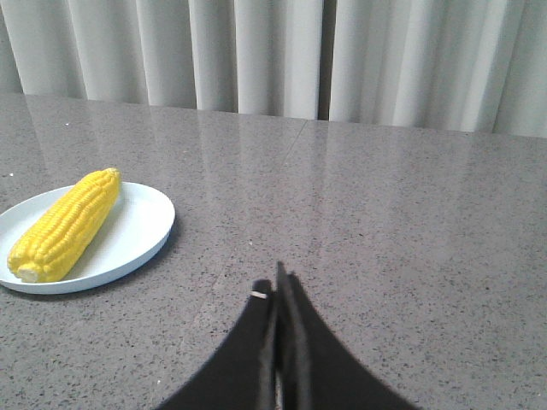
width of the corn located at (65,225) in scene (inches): 2.1
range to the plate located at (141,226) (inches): 18.0
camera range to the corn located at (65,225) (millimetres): 390
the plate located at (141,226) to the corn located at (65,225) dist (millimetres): 84
